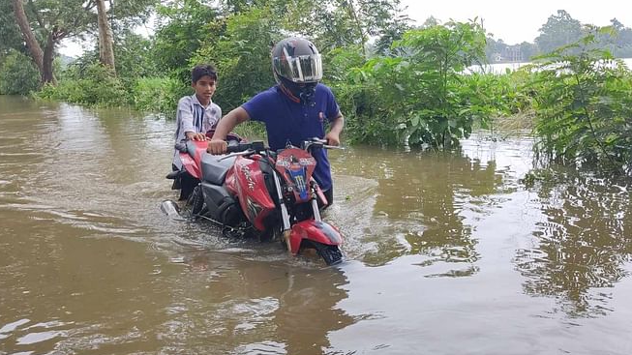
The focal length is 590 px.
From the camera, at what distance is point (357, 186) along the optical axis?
7.27 metres

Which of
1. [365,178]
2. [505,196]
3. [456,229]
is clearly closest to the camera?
[456,229]

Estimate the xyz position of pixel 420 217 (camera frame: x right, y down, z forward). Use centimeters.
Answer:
(103, 39, 578)

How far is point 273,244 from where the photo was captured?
505 centimetres

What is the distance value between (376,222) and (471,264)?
141cm

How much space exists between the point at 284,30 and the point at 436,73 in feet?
14.3

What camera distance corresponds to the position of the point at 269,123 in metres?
4.74

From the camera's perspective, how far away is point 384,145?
10315mm

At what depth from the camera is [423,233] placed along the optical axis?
5227 mm

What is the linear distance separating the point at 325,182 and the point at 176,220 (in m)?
1.80

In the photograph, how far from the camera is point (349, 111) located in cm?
1079

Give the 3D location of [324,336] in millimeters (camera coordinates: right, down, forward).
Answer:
(48, 868, 3243)

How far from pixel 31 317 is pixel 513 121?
10.2 m

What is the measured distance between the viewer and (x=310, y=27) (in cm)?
1275

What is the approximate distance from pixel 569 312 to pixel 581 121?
487 centimetres

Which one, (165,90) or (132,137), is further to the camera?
(165,90)

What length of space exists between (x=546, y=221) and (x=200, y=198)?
3.33 m

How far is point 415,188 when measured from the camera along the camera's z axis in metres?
7.05

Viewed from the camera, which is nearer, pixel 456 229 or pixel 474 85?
pixel 456 229

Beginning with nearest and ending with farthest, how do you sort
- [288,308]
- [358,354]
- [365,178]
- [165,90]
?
[358,354] → [288,308] → [365,178] → [165,90]

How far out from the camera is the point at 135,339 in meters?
3.23

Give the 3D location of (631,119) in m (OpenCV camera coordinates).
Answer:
(3.95, -0.73, 7.27)
